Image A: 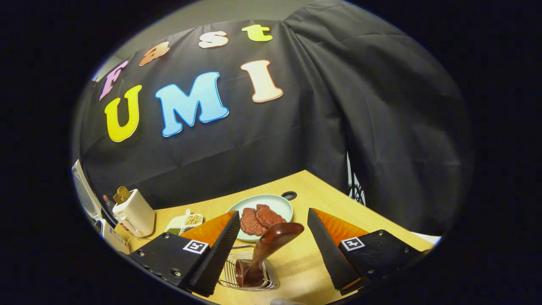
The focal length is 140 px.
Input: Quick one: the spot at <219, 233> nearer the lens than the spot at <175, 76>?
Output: yep
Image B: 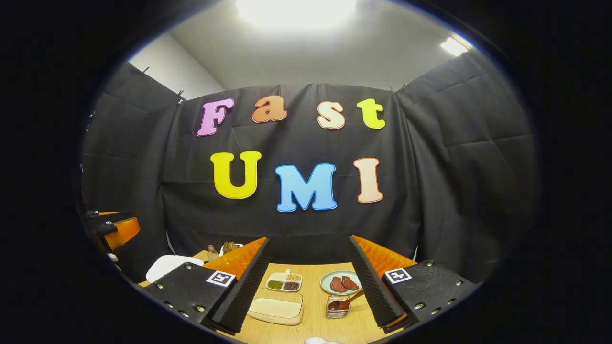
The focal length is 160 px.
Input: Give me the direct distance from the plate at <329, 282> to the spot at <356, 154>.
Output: about 80 cm
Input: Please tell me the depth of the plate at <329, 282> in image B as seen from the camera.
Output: about 53 cm
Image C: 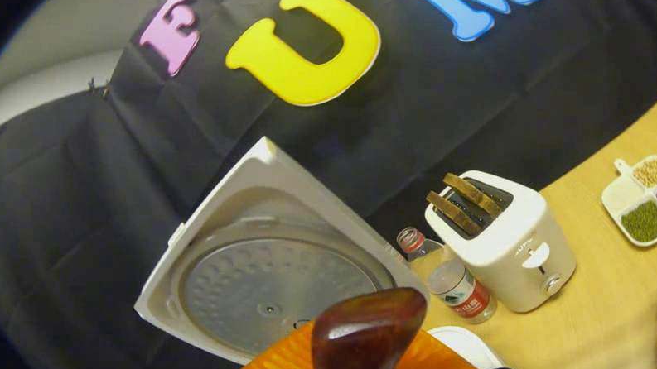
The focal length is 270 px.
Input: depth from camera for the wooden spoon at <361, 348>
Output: about 6 cm
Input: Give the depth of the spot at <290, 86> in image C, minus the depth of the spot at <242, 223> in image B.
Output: -26 cm
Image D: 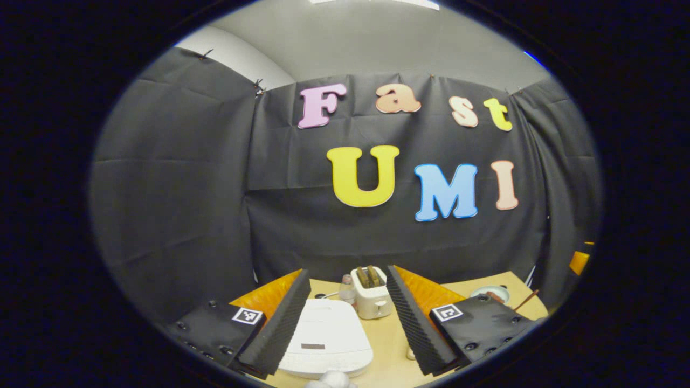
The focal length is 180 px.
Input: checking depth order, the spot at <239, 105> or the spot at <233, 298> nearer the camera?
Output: the spot at <233, 298>
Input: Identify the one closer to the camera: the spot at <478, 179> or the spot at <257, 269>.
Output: the spot at <478, 179>
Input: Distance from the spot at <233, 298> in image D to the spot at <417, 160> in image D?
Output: about 134 cm
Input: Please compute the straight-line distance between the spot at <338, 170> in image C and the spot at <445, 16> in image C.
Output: about 45 cm
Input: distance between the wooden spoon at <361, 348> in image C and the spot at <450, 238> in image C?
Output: about 28 cm
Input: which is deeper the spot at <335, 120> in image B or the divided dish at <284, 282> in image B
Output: the spot at <335, 120> in image B
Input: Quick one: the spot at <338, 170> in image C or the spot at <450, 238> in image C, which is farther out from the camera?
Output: the spot at <338, 170> in image C
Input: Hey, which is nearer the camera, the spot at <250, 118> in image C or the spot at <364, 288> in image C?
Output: the spot at <364, 288> in image C
